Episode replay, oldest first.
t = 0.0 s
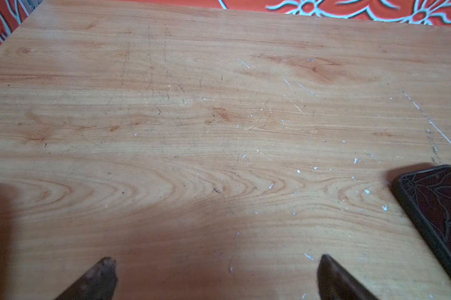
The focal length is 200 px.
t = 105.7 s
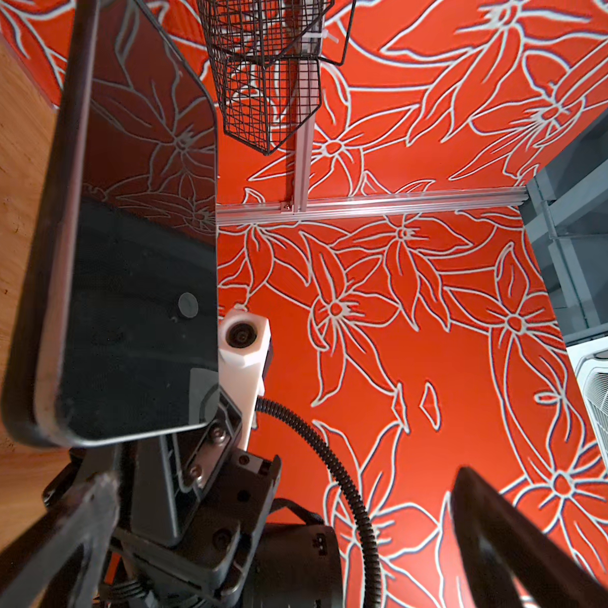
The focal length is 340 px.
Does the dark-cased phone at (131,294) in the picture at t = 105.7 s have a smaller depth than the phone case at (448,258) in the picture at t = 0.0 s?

Yes

